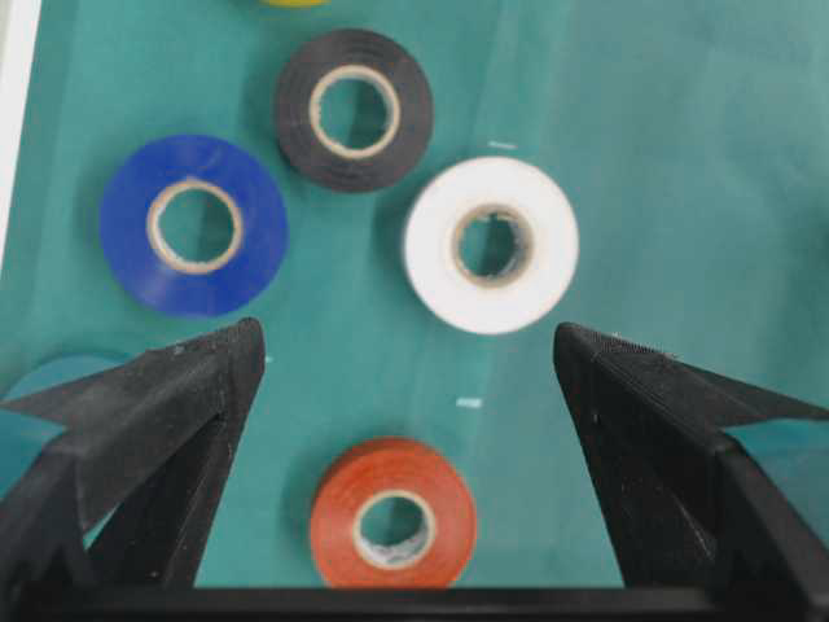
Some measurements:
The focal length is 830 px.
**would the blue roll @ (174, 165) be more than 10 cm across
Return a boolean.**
false

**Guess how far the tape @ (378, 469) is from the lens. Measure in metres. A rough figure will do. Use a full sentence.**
Along the camera's viewing axis, the tape @ (378, 469) is 0.37 m out.

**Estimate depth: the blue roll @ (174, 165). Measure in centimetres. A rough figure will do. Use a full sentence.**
Measured from the camera, the blue roll @ (174, 165) is 34 cm away.

